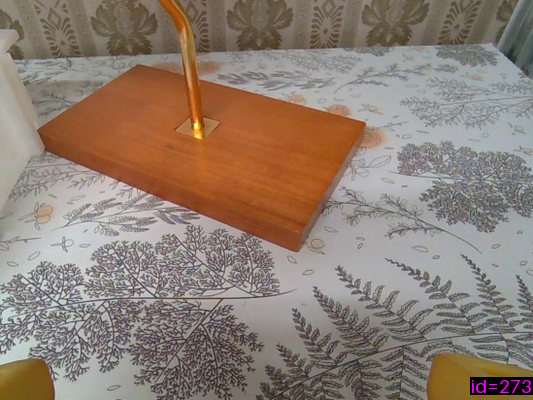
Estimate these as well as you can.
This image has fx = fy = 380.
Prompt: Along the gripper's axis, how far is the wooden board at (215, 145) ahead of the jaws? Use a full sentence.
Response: Along the gripper's pointing direction, the wooden board at (215, 145) lies ahead of the fingertips by 0.191m.

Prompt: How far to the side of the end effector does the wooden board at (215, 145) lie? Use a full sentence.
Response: The left-right offset of the wooden board at (215, 145) with respect to the end effector is 0.014m to the left.

